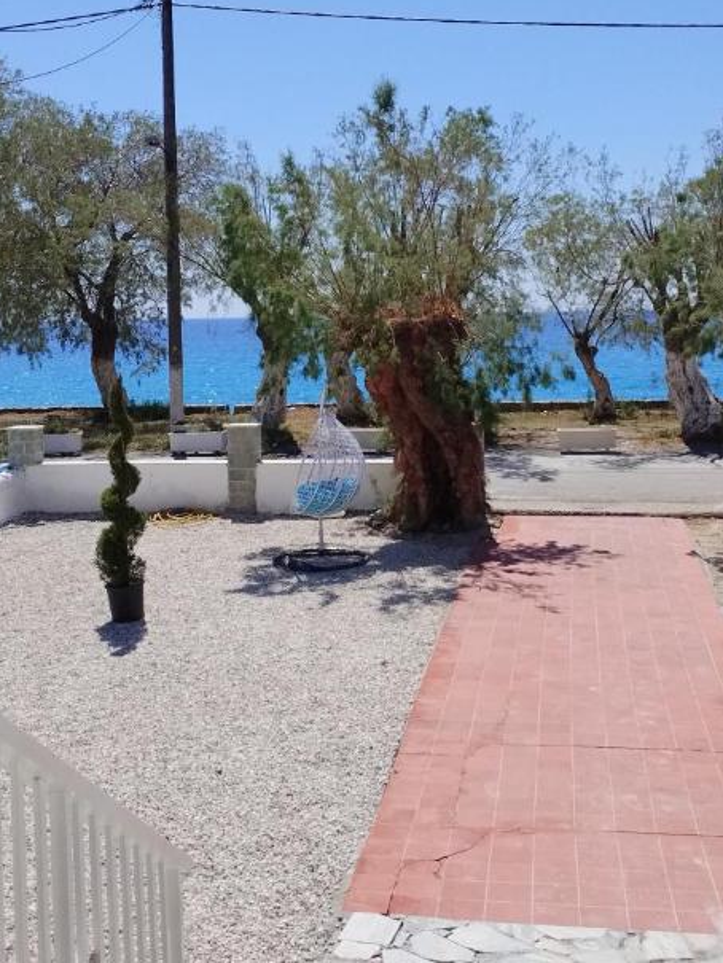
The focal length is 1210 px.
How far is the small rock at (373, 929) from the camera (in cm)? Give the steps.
Endpoints: (343, 926), (397, 932)
Physical size ≈ 24.5 cm
Apparent size = √((397 - 343)² + (932 - 926)²) = 54 px
Distance = focal length × physical size / apparent size = 1210 × 24.5 / 54 = 549.0 cm
